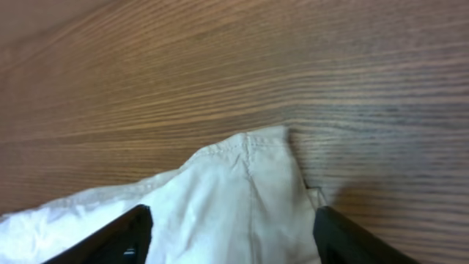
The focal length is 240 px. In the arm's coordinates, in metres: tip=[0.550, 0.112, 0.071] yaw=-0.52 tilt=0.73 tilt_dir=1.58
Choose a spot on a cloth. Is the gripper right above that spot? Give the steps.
Cloth: at (230, 204)
Going straight down, the gripper lands at: (275, 201)
Offset right in the picture: about -0.034 m
Offset up in the picture: about -0.003 m
Picture right, in the arm's axes = (cos(yaw), sin(yaw)) = (cos(-0.52), sin(-0.52)) = (0.868, -0.497)
Picture up, in the arm's axes = (-sin(yaw), cos(yaw)) = (0.497, 0.868)
Move = offset right * picture right + offset up * picture up = -0.034 * (0.868, -0.497) + (-0.003) * (0.497, 0.868) = (-0.031, 0.014) m
Target = tip + move = (0.550, 0.112) + (-0.031, 0.014) = (0.519, 0.126) m
Distance to move = sqrt((-0.031)^2 + 0.014^2) = 0.034 m
Lined up (within 0.02 m)? 0.034 >= 0.02, so no
